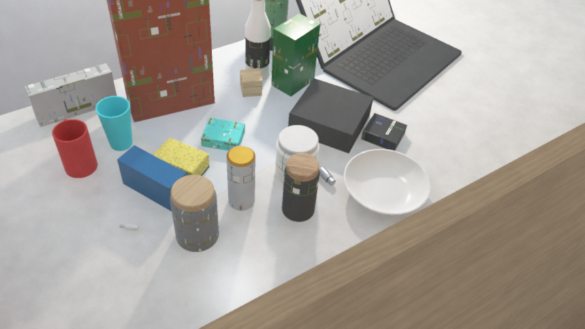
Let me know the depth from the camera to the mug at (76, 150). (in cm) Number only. 106.5
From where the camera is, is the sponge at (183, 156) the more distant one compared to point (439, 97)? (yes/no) no
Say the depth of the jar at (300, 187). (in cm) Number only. 99.3
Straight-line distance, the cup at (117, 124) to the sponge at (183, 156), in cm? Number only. 14.8
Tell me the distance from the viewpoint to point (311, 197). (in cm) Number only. 102.4
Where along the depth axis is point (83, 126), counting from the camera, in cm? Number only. 108.9
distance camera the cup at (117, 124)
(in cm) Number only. 111.4
